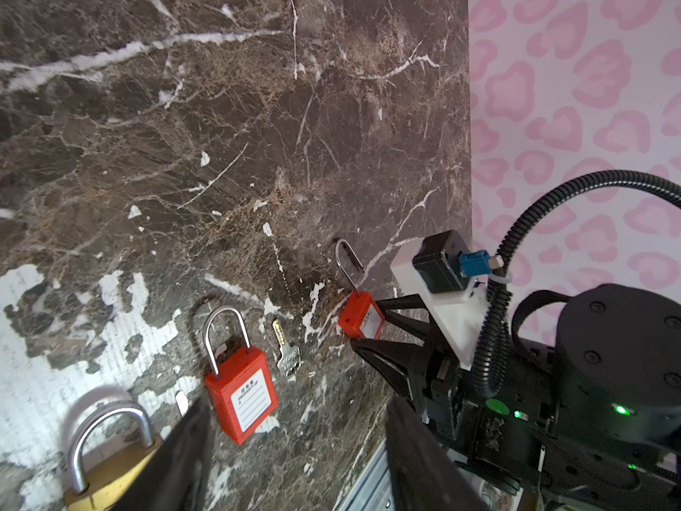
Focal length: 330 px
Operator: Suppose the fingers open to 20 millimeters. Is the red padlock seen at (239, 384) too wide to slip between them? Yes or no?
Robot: Yes.
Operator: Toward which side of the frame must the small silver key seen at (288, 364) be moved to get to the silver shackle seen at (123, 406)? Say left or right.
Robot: Left.
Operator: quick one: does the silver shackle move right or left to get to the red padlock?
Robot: Right.
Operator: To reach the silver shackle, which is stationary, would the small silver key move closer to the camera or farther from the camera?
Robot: Closer.
